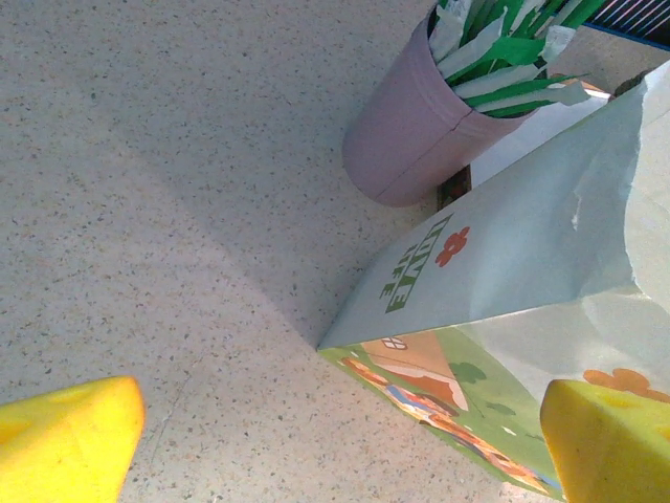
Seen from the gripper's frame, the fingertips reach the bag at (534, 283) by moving 2.5 in to the right, 0.1 in up and 1.9 in forward.
